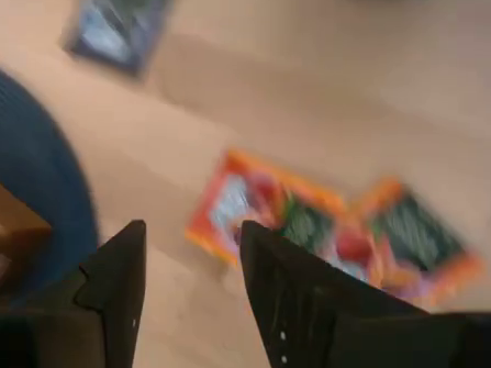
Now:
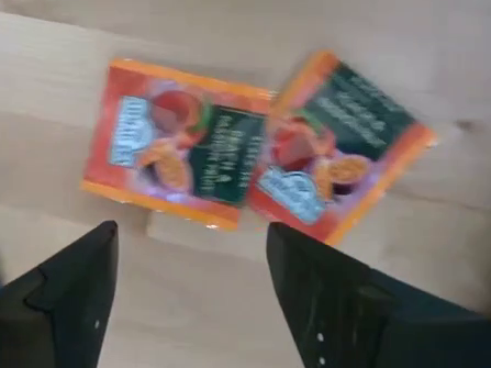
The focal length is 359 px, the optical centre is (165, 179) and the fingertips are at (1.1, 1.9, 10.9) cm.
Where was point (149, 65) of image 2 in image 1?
[255, 157]
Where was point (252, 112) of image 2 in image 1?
[325, 211]
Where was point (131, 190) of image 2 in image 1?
[218, 245]
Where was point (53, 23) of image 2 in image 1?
[194, 116]
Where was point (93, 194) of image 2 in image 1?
[190, 242]
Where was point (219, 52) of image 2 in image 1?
[309, 160]
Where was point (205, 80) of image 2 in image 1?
[294, 178]
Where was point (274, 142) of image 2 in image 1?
[339, 236]
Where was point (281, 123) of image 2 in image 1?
[348, 224]
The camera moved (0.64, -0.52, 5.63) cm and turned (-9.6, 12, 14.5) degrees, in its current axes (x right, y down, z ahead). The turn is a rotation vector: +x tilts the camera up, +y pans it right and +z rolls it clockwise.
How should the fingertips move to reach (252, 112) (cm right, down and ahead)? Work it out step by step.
Same point in image 1: (325, 211)
Lens distortion: small, but the shift is too small to rely on once the turn is undone
Estimated depth ≈ 15.2 cm
Right of the camera = (x − centre x) × depth / focal length = (252 − 165) × 15.2 / 359 = 3.7 cm
Down from the camera = (y − centre y) × depth / focal length = (112 − 179) × 15.2 / 359 = -2.8 cm
From the fingertips = (right, down, depth) − fingertips = (3.7, -2.8, 15.2) − (1.1, 1.9, 10.9) = (2.6, -4.7, 4.3) cm
Between the fingers? no
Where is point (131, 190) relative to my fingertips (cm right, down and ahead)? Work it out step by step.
Same point in image 1: (218, 245)
Lens distortion: small
Without the rotation = (218, 245) rotated by (9.6, -12, -14.5) degrees = (150, 179)
Shift in x = 150 − 131 = 19 px
Pixels from centre = 150 − 165 = -15 px
Depth = (focal length × move right − pixels from centre × move ahead) / shift = (359 × 0.64 − (-15) × 5.63) / 19 = (229.76 − (-84.45)) / 19 = 314.21 / 19 = 16.5 cm
Right of the camera = (x − centre x) × depth / focal length = (131 − 165) × 16.5 / 359 = -1.6 cm
Down from the camera = (y − centre y) × depth / focal length = (190 − 179) × 16.5 / 359 = 0.5 cm
From the fingertips = (right, down, depth) − fingertips = (-1.6, 0.5, 16.5) − (1.1, 1.9, 10.9) = (-2.7, -1.4, 5.6) cm
Between the fingers? no
